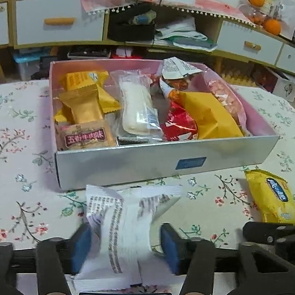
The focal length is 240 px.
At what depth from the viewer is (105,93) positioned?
25.4cm

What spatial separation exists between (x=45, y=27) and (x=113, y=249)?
934 millimetres

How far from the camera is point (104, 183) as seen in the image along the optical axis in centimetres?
20.6

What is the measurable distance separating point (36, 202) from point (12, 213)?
0.024 meters

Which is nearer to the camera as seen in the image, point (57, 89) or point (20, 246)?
point (20, 246)

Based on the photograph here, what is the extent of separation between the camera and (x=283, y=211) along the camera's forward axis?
0.625 feet

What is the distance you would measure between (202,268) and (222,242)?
0.124 m

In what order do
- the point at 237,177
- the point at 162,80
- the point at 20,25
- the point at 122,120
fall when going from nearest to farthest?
the point at 122,120
the point at 237,177
the point at 162,80
the point at 20,25

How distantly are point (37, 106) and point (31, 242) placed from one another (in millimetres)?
193

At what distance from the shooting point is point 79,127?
199 millimetres

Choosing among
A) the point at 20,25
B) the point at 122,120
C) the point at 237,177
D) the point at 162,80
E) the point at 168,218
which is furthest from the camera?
the point at 20,25

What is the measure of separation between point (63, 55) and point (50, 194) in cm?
90.7

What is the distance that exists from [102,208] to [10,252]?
0.071 metres

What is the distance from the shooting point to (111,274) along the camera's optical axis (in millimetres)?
127

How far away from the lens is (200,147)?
0.214 m

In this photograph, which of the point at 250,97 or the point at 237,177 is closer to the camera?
the point at 237,177

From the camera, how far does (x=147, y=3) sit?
0.850 metres

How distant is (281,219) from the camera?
0.182 metres

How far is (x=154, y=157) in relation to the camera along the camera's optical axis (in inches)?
8.01

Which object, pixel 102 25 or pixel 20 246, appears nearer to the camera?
pixel 20 246

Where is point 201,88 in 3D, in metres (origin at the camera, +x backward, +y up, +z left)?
(-0.333, 0.087, -0.079)

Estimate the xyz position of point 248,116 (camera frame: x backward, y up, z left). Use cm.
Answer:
(-29.9, 4.3, -13.7)

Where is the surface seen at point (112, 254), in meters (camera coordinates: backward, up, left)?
(-0.129, -0.063, 0.020)
